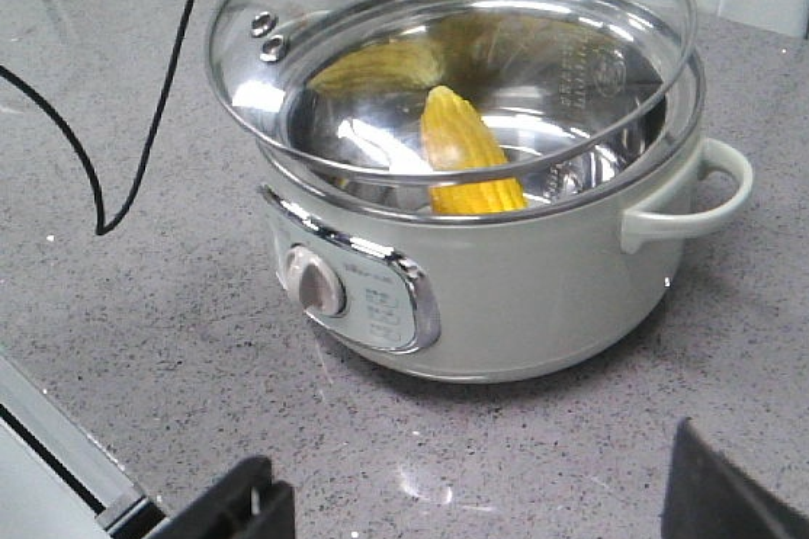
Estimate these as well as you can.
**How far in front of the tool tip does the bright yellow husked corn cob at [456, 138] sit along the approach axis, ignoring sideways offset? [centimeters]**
33.6cm

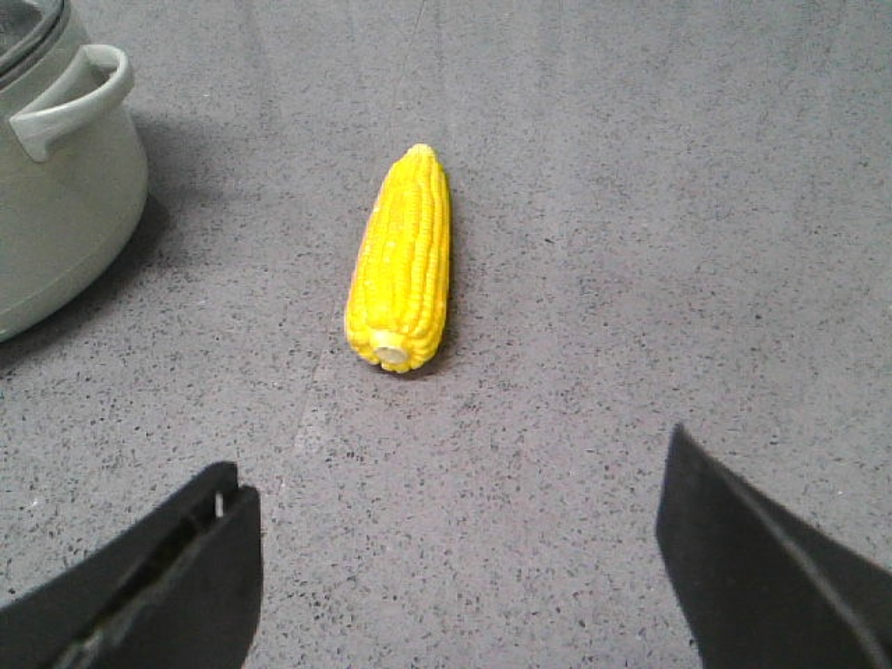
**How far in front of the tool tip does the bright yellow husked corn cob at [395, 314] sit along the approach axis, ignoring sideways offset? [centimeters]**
21.8cm

